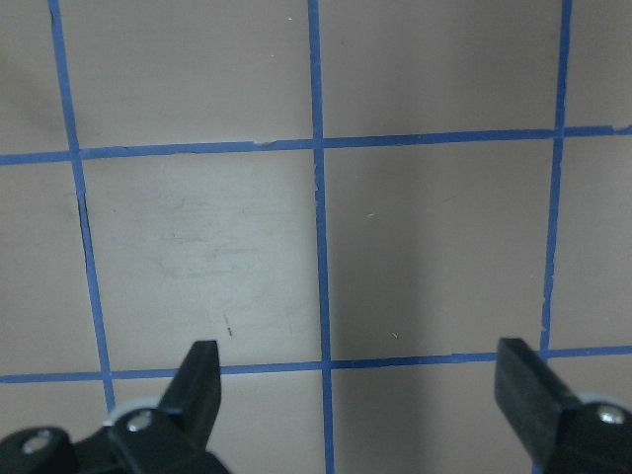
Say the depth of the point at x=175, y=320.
19.3 inches
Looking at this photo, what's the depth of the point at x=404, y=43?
17.2 inches
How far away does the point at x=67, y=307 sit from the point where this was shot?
19.1 inches
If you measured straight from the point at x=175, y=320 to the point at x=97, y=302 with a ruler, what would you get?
3.3 inches
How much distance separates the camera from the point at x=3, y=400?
19.9 inches
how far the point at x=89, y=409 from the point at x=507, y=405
20.0 inches
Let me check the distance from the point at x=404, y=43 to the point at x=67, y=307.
17.0 inches
